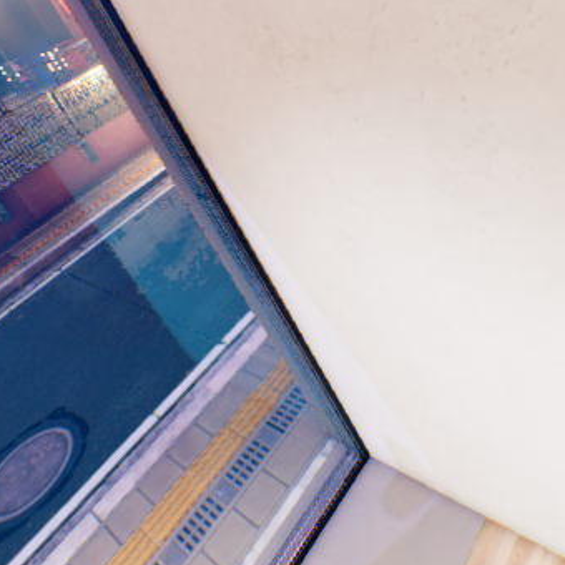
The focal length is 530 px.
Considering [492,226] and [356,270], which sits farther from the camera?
[356,270]

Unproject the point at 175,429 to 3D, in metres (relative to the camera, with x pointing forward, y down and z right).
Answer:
(5.48, 1.34, -0.99)

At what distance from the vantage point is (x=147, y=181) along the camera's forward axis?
38.1ft

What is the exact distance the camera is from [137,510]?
496 centimetres

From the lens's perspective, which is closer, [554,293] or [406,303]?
[554,293]

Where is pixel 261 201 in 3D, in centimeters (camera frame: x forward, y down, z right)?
(270, -43, -10)

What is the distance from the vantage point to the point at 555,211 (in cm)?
154

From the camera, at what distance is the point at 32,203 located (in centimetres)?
1212

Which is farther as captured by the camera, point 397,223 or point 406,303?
point 406,303

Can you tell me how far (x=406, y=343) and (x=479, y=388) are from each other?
1.31 feet

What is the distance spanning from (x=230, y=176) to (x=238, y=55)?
812 mm

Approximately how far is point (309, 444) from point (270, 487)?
0.44m

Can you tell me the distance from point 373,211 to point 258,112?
0.64 meters

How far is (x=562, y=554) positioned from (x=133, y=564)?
3090 mm

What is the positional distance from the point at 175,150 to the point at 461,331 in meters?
1.71

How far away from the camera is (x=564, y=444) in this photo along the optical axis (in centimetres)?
242

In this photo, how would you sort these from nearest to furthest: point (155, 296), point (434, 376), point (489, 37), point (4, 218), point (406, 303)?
point (489, 37) → point (406, 303) → point (434, 376) → point (155, 296) → point (4, 218)

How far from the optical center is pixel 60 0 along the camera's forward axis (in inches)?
1109

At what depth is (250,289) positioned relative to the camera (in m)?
3.61

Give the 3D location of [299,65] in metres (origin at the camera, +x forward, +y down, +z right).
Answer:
(1.83, -0.79, 0.07)

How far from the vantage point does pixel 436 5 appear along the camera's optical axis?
1315 mm

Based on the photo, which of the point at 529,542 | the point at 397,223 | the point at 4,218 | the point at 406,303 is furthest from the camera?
the point at 4,218

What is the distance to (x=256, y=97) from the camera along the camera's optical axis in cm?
212
